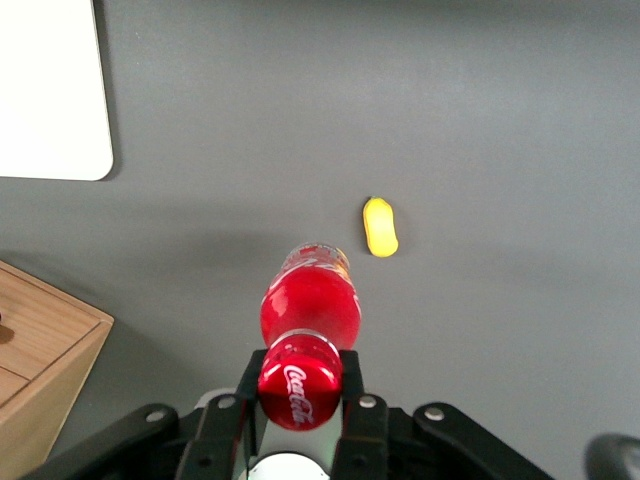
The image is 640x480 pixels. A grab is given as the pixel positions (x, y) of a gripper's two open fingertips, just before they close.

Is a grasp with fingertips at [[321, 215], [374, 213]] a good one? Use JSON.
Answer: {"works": false, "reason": "finger_hits_object"}

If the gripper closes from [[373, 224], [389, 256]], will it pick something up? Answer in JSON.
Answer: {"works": false, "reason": "finger_hits_object"}

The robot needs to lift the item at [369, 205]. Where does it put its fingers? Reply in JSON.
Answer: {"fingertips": [[357, 228], [398, 221]]}

